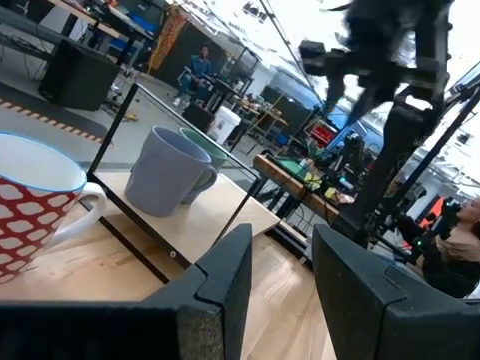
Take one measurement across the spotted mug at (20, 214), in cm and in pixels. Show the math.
Real span ≈ 12.4 cm
Opposite edges: (0, 283), (43, 143)
Span in the image = √((43 - 0)² + (283 - 143)²) = 146 px
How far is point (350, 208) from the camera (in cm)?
71.5
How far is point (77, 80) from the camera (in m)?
3.075
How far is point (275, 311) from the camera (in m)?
0.495
